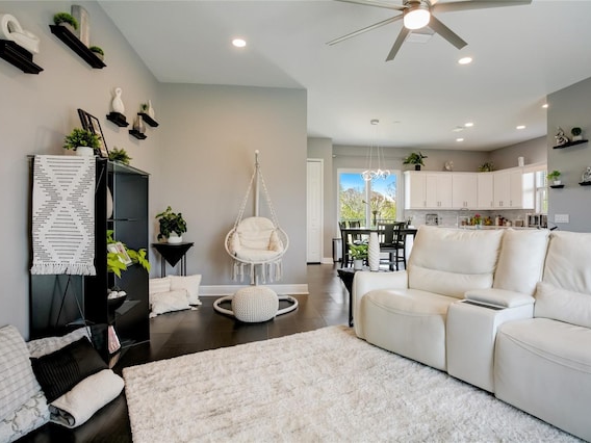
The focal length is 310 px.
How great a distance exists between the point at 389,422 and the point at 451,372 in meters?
0.65

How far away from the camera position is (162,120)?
422 centimetres

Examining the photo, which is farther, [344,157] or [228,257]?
[344,157]

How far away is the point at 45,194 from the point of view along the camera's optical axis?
1883mm

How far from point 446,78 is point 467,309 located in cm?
333

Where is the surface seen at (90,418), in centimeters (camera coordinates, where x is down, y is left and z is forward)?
(99, 103, 159)

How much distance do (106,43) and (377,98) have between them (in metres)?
3.50

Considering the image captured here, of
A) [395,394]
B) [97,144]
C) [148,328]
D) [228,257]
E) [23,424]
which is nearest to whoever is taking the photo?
[23,424]

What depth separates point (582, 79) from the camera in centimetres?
397

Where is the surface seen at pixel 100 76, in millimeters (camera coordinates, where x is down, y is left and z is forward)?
(-1240, 1663, 2699)

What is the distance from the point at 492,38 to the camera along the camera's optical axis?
305cm

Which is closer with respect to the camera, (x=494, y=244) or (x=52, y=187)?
(x=52, y=187)

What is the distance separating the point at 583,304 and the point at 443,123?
16.3ft

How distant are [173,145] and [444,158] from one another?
6.88 metres

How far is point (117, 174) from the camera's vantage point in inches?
109

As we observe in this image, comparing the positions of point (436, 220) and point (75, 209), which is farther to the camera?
point (436, 220)

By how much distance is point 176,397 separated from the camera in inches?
69.0

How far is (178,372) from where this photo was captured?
2.05m

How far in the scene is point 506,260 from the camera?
2.10m

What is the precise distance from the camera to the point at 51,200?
1890mm

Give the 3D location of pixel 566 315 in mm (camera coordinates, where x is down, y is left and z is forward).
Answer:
(537, -1547, 1729)

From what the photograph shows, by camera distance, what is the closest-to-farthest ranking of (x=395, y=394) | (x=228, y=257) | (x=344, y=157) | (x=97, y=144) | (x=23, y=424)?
1. (x=23, y=424)
2. (x=395, y=394)
3. (x=97, y=144)
4. (x=228, y=257)
5. (x=344, y=157)

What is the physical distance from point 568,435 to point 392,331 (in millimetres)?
1034
